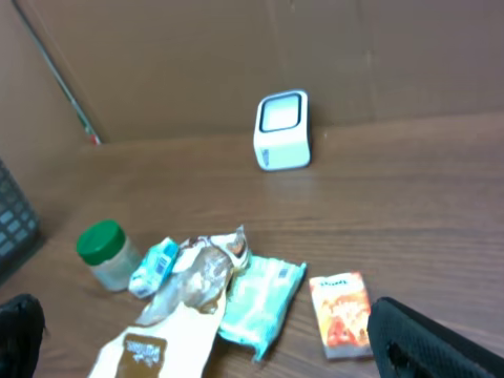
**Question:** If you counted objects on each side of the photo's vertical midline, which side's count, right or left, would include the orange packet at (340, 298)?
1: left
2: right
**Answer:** 2

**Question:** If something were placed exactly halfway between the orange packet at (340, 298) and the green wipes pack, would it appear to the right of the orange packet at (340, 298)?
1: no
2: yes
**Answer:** 1

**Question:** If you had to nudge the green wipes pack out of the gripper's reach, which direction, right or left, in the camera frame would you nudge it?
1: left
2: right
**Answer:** 2

